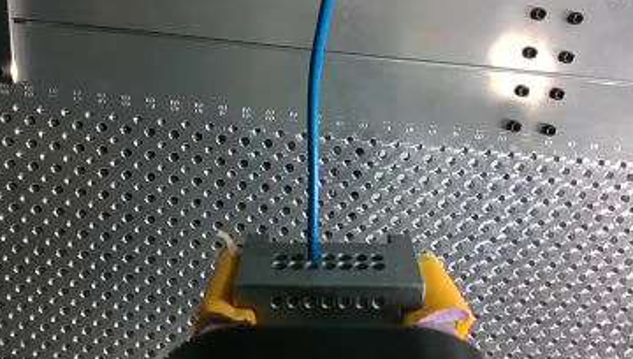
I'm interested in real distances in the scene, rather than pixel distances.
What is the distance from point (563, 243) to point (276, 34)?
0.316 m

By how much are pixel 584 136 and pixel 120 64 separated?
393 mm

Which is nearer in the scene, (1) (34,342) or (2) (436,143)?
(2) (436,143)

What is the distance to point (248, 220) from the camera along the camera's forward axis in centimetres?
47.6

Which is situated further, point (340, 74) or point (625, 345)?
point (625, 345)

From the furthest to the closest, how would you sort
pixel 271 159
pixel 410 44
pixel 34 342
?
pixel 34 342 → pixel 271 159 → pixel 410 44

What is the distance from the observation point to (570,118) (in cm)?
44.8

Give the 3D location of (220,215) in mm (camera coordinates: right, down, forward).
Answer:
(-86, 32, 475)

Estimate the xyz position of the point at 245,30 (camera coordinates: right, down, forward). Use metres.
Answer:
(-0.057, -0.119, 0.429)

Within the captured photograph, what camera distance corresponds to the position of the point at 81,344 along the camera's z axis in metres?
0.512

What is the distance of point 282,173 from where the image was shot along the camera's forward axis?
18.23 inches

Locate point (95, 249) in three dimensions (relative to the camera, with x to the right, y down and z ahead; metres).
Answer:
(-0.201, 0.063, 0.484)

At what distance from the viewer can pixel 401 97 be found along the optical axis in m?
0.443

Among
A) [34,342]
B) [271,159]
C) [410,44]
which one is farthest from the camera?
[34,342]

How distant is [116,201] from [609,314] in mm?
470

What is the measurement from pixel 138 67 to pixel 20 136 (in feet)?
0.393

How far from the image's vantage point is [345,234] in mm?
481

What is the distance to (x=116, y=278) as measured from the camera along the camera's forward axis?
1.616ft

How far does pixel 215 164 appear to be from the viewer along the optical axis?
46.1cm

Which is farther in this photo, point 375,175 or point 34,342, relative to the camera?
point 34,342

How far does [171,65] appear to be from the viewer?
437mm

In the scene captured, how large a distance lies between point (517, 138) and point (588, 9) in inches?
4.42
